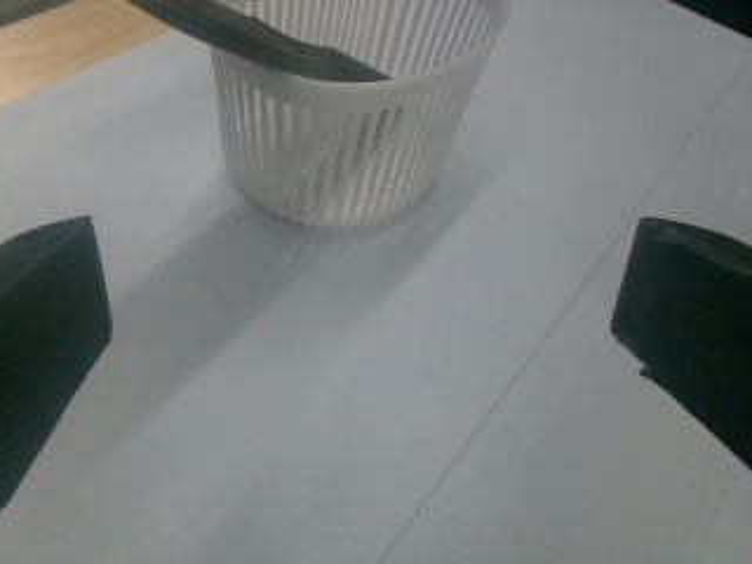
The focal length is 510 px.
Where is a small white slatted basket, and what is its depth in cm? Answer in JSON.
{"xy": [334, 146], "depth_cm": 20.5}
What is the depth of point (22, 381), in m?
0.065
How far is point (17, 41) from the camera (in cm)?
34.3
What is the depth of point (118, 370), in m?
0.211
